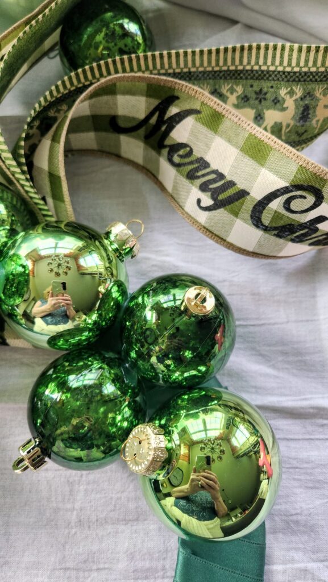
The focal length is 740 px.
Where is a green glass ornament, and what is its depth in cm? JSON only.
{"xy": [206, 464], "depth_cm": 32.0}
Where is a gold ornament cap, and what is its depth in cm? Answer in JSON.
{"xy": [145, 449], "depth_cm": 31.1}
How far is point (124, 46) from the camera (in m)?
0.413
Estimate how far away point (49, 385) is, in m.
0.340
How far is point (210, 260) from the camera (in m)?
0.426
